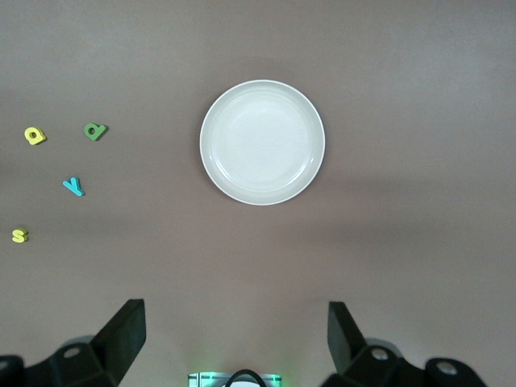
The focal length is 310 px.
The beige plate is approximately 19.9 cm in width.
